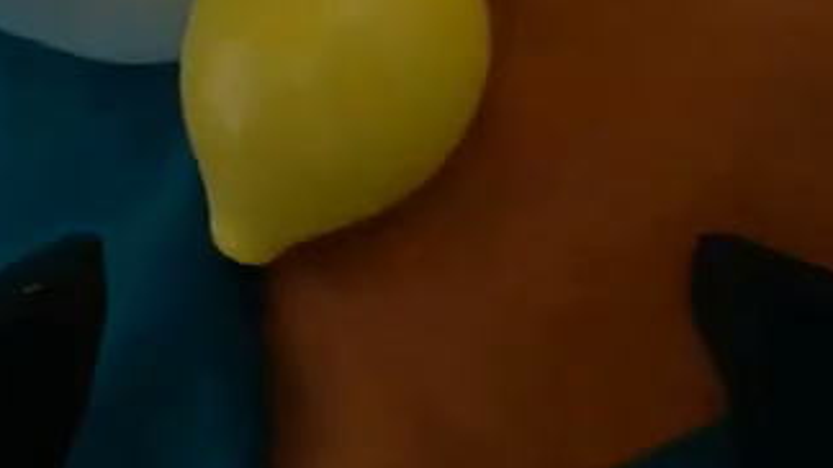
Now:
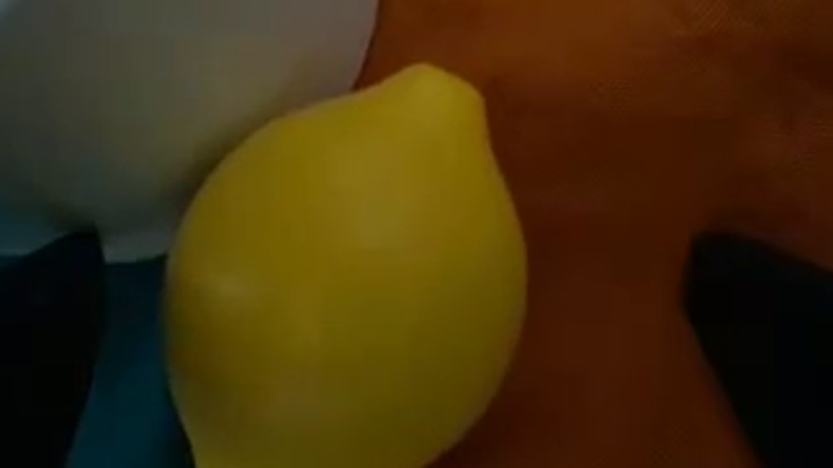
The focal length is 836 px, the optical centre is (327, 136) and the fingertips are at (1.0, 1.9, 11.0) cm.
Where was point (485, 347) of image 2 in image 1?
[457, 92]
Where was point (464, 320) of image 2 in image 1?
[435, 64]
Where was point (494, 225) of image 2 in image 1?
out of view
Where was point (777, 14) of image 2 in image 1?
out of view
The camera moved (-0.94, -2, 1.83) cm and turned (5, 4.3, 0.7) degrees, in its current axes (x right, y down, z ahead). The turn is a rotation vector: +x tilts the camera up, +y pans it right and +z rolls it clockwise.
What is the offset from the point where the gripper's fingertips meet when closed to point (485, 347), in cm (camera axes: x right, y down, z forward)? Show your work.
In image 1: (457, 92)
Lens distortion: small
Without the rotation = (457, 92) rotated by (-5, -4.3, -0.7) degrees = (393, 164)
Disparity in y = 164 - 347 = -183 px
Pixels from centre = 164 - 136 = 28 px
Depth = (focal length * move down - pixels from centre * move ahead) / disparity = (836 * (-2) - 28 * 1.83) / (-183) = (-1672 - 51.24) / (-183) = -1723.24 / (-183) = 9.4 cm
Right of the camera = (x - centre x) * depth / focal length = (485 - 327) * 9.4 / 836 = 1.8 cm
Down from the camera = (y - centre y) * depth / focal length = (347 - 136) * 9.4 / 836 = 2.4 cm
From the fingertips = (right, down, depth) - fingertips = (1.8, 2.4, 9.4) - (1.0, 1.9, 11.0) = (0.8, 0.5, -1.6) cm
Would closing now pinch that exact spot? yes
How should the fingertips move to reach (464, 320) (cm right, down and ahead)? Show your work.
In image 1: (435, 64)
Lens distortion: small
Without the rotation = (435, 64) rotated by (-5, -4.3, -0.7) degrees = (371, 136)
Disparity in y = 136 - 320 = -184 px
Pixels from centre = 136 - 136 = 0 px
Depth = (focal length * move down - pixels from centre * move ahead) / disparity = (836 * (-2) - 0 * 1.83) / (-184) = (-1672 - 0) / (-184) = -1672 / (-184) = 9.1 cm
Right of the camera = (x - centre x) * depth / focal length = (464 - 327) * 9.1 / 836 = 1.5 cm
Down from the camera = (y - centre y) * depth / focal length = (320 - 136) * 9.1 / 836 = 2.0 cm
From the fingertips = (right, down, depth) - fingertips = (1.5, 2.0, 9.1) - (1.0, 1.9, 11.0) = (0.5, 0.1, -1.9) cm
Would closing now pinch that exact spot? yes
